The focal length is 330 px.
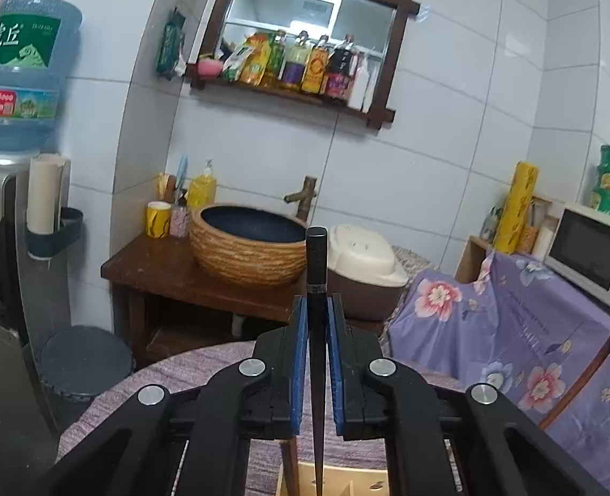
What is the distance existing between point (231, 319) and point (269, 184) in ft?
1.70

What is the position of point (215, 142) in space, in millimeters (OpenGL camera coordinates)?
(-329, 376, -1118)

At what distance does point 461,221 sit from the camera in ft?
4.21

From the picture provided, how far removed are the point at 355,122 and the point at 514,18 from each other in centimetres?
95.1

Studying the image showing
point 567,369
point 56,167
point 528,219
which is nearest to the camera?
point 56,167

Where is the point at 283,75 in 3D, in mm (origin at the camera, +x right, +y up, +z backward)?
(-75, 569, -981)

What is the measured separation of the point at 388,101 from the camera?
1.10 meters

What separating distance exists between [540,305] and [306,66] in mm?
1099

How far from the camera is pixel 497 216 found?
1.20 m

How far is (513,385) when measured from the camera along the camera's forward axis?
0.80 m

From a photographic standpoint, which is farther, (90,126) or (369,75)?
(369,75)

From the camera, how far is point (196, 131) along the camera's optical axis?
3.605ft

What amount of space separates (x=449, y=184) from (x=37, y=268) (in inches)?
56.18

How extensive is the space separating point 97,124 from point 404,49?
108.0 cm

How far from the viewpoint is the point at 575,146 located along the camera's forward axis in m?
0.90

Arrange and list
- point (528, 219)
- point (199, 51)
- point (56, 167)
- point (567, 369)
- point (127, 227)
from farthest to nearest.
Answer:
point (528, 219) → point (199, 51) → point (127, 227) → point (567, 369) → point (56, 167)

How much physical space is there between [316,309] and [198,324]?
42.14 inches

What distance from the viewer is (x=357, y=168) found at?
1183mm

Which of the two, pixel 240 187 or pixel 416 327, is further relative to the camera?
pixel 240 187

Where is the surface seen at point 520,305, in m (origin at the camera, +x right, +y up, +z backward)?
(0.715, -0.209, -0.916)

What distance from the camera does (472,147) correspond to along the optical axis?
1175mm

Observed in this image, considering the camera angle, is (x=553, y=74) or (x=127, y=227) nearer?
(x=127, y=227)

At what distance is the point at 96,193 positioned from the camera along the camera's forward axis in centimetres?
75.8
